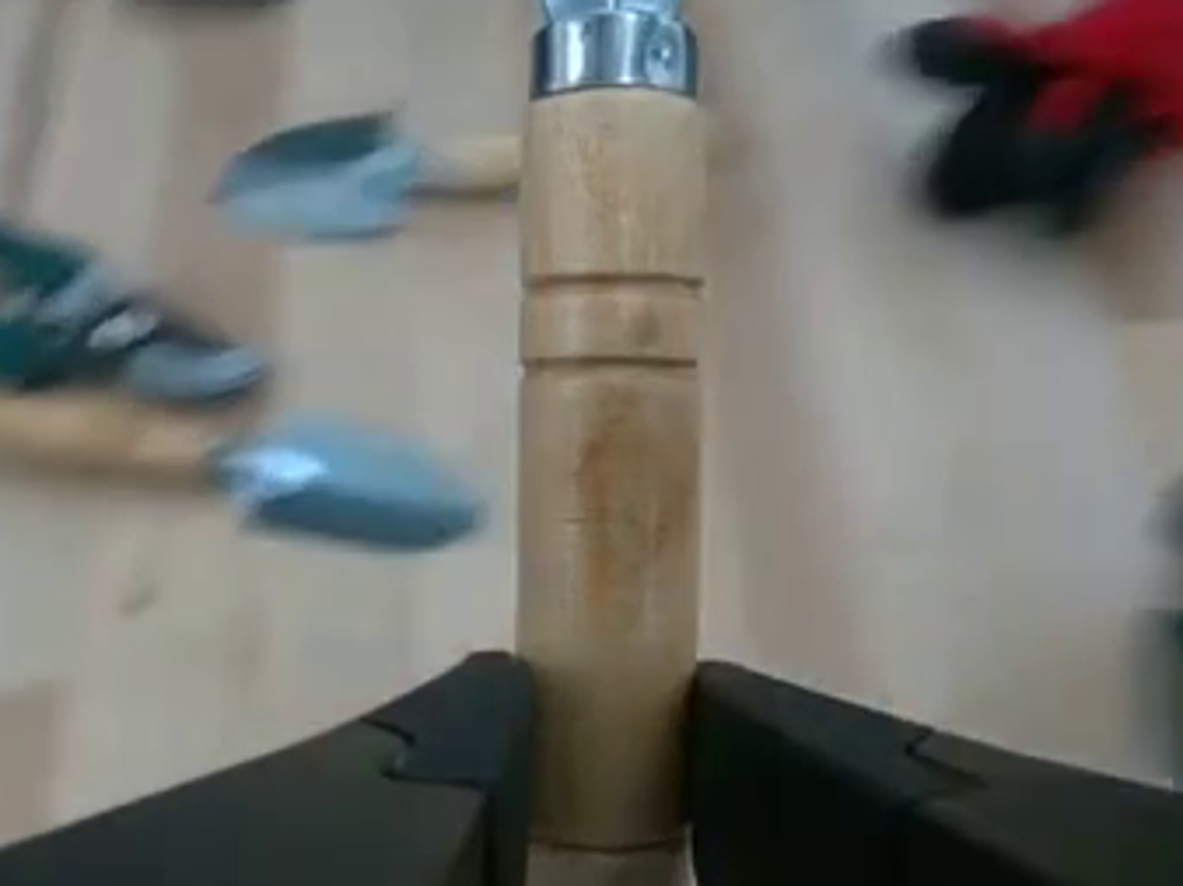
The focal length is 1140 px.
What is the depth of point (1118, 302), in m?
0.370
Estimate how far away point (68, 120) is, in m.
0.421
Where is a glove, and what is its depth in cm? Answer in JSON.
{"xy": [1104, 89], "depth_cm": 35.3}
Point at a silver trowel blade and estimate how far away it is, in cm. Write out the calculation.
Location: (341, 481)
Opposite edges: (215, 459), (480, 508)
Size in pixels = sqrt((480 - 215)^2 + (508 - 459)^2) = 269 px
True size ≈ 8.1 cm
Depth = focal length * true size / size in pixels = 1140 * 8.1 / 269 = 34.3 cm
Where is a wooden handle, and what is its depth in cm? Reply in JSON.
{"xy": [68, 428], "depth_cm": 33.6}
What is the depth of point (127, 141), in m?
0.415
